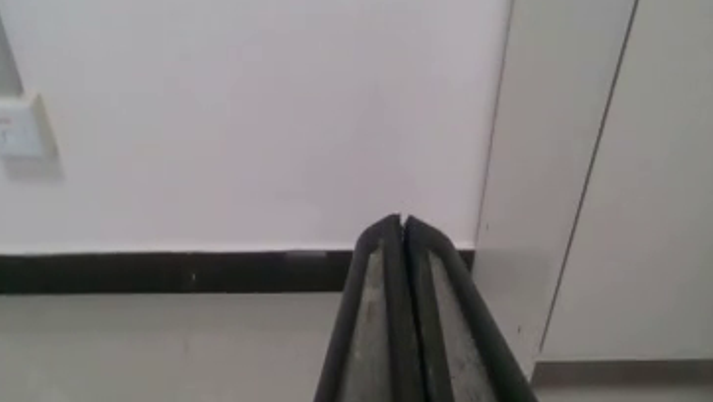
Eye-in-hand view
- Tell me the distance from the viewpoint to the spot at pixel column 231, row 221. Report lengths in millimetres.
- The depth is 702 millimetres.
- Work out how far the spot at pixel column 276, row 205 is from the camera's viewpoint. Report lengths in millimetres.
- The camera is 696 millimetres from the spot at pixel column 276, row 205.
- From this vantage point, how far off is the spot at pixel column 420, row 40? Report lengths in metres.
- The spot at pixel column 420, row 40 sits about 0.615 metres away.
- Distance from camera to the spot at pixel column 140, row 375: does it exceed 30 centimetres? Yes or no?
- Yes.
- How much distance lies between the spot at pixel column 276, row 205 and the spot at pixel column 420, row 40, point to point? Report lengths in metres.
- Around 0.229 metres.
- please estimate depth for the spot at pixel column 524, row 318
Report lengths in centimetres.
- The depth is 55.2 centimetres.
